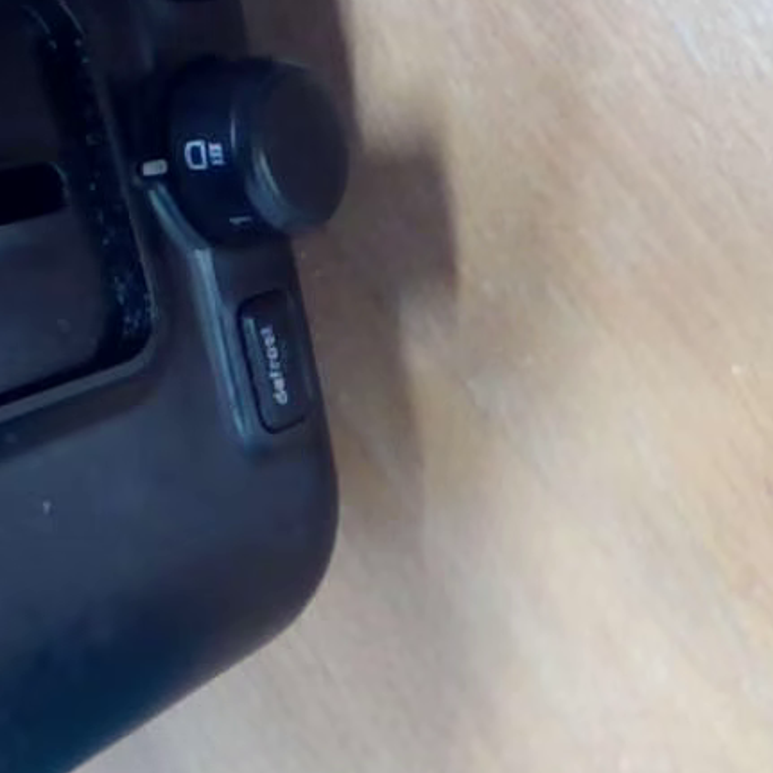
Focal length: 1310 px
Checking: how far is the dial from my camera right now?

I'd say 259 mm.

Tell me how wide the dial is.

I'd put it at 38 mm.

